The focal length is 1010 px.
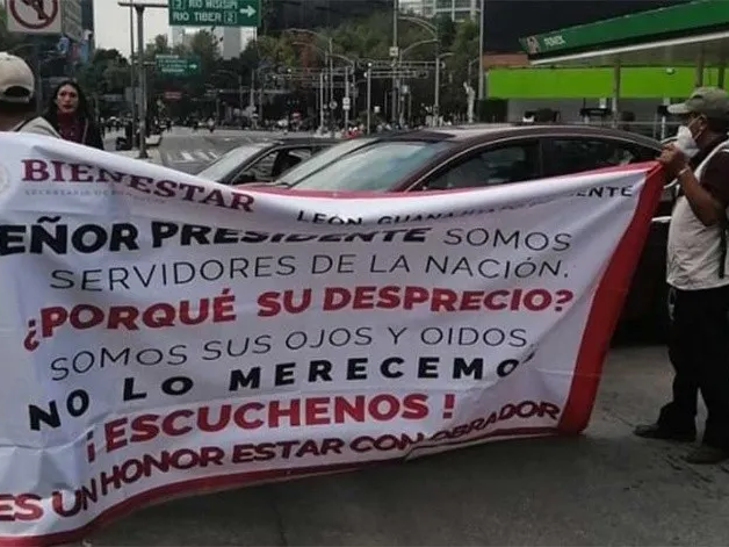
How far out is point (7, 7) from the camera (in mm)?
9009

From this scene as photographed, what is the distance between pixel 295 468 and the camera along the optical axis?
4.37 meters

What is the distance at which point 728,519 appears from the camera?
13.8ft

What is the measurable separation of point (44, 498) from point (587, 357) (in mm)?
2514

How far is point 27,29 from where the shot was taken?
29.6ft

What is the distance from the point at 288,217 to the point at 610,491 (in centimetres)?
190

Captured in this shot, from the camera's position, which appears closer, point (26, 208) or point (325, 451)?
point (26, 208)

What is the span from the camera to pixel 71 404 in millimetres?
3808

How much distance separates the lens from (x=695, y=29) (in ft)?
90.2

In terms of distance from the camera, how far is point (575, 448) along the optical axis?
504 cm

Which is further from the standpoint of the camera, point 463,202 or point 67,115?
point 67,115

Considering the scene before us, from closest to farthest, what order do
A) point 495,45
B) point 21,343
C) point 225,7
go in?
point 21,343 → point 225,7 → point 495,45

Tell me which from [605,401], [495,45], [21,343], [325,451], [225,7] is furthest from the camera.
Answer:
[495,45]

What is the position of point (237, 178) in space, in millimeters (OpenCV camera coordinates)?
(-1266, -949, 10085)

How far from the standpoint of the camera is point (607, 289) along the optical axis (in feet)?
15.5

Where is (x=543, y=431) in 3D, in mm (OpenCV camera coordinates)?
(889, 782, 4982)

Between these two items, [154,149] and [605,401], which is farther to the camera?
[154,149]

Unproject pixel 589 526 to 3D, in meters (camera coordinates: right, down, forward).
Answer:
(0.92, 1.04, 4.11)

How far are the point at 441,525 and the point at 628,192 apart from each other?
1.79 metres

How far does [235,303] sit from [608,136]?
12.2 ft

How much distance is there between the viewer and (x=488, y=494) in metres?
4.43

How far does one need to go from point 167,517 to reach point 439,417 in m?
1.25

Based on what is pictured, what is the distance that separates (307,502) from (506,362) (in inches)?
43.3
